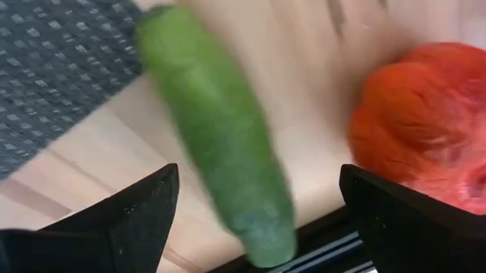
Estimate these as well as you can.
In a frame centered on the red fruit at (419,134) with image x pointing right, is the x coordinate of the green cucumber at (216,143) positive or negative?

Negative.

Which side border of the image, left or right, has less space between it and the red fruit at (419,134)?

Right.

